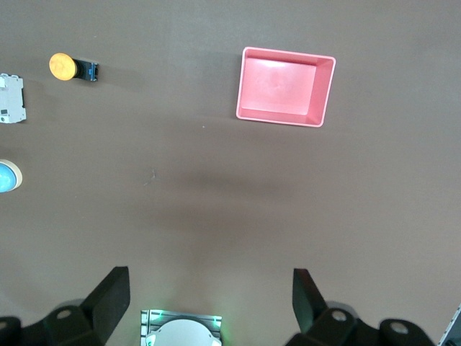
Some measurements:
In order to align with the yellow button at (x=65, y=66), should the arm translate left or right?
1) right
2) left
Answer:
2
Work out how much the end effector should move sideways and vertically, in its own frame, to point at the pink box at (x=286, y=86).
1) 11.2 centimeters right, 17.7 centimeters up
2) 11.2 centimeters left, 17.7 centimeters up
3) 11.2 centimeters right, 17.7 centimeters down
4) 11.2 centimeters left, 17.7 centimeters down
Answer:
1
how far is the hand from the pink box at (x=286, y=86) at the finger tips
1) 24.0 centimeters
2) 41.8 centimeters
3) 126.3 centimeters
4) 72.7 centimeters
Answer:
2
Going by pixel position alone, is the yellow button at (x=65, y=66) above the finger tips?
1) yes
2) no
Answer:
1
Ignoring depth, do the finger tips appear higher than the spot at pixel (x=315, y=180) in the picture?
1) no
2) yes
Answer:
1
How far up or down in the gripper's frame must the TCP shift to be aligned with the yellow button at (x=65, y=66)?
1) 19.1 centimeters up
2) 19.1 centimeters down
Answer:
1
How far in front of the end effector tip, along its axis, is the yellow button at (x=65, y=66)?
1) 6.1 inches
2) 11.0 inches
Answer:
2
